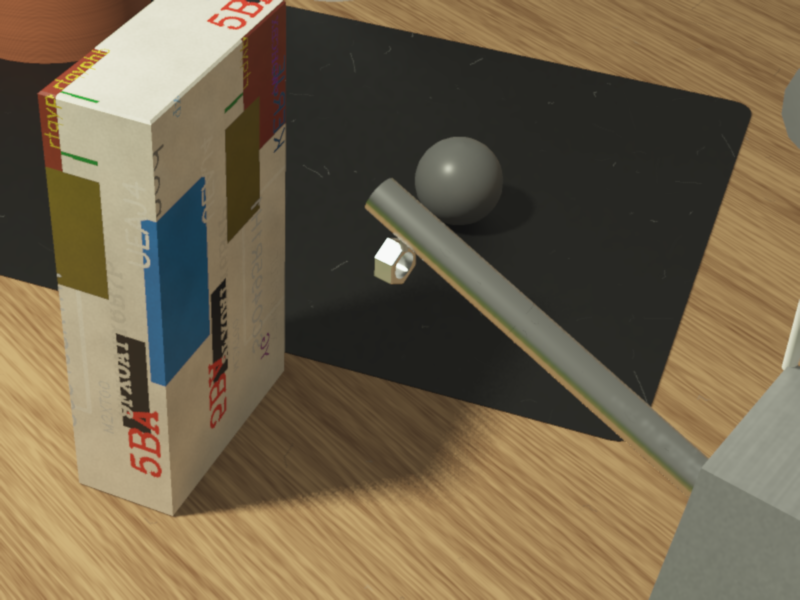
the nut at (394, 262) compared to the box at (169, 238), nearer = the nut
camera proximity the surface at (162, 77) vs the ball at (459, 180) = the surface at (162, 77)
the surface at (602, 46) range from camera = 0.85 m
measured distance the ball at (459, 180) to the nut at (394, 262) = 0.32 m
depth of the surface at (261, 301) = 0.57 m
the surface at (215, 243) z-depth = 0.52 m
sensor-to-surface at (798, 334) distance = 0.19 m
